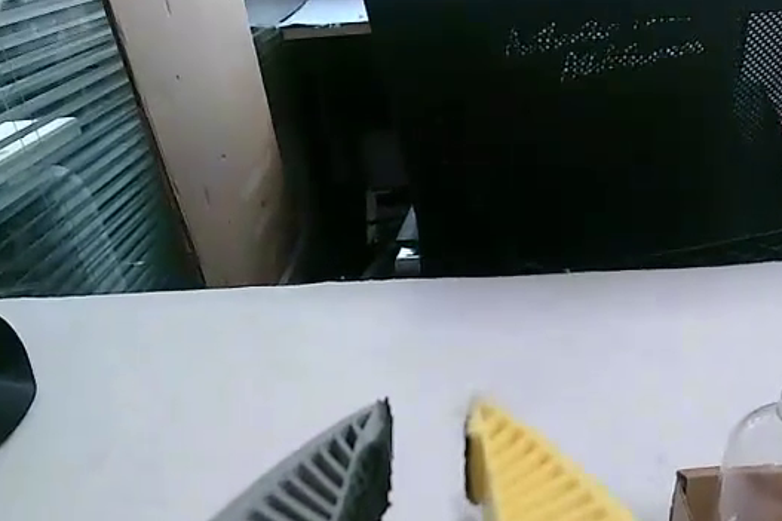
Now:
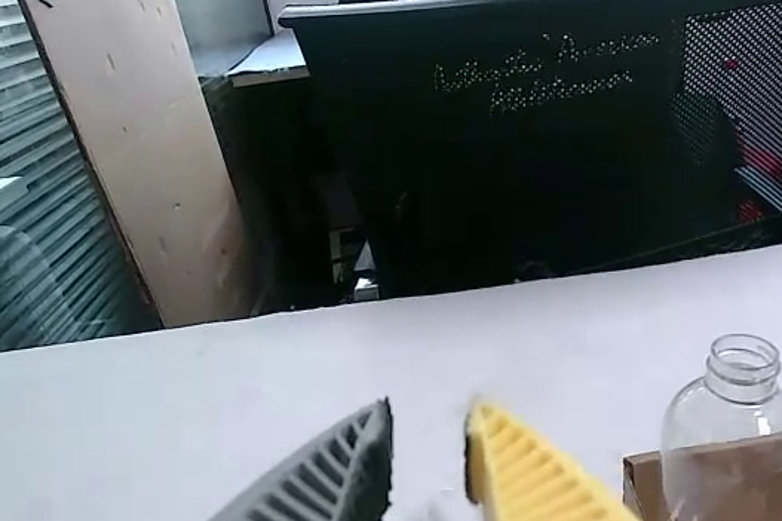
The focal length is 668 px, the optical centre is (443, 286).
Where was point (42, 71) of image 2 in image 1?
[102, 13]
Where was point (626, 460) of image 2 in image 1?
[680, 473]
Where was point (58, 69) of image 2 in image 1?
[118, 11]
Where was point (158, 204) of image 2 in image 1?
[205, 153]
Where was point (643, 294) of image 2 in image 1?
[695, 295]
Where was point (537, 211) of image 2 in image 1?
[589, 197]
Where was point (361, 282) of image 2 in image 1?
[403, 252]
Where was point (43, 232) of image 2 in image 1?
[94, 174]
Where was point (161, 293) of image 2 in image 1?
[202, 242]
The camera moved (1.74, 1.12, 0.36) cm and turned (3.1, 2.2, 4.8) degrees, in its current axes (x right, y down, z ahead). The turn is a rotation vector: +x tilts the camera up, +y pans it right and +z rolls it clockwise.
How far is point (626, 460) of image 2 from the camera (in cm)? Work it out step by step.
Same point in image 1: (680, 473)
Lens distortion: small
Corrected for the turn = (680, 473) rotated by (-3.1, -2.2, -4.8) degrees = (671, 490)
Disparity in x = 671 - 626 = 45 px
Pixels from centre = 671 - 443 = 228 px
Depth = (focal length * move right - pixels from centre * move ahead) / disparity = (668 * 1.74 - 228 * 0.36) / 45 = (1162.32 - 82.08) / 45 = 1080.24 / 45 = 24.0 cm
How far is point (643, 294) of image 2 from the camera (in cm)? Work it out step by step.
Same point in image 1: (695, 295)
Lens distortion: small
Corrected for the turn = (695, 295) rotated by (-3.1, -2.2, -4.8) degrees = (668, 311)
Disparity in x = 668 - 643 = 25 px
Pixels from centre = 668 - 443 = 225 px
Depth = (focal length * move right - pixels from centre * move ahead) / disparity = (668 * 1.74 - 225 * 0.36) / 25 = (1162.32 - 81) / 25 = 1081.32 / 25 = 43.3 cm
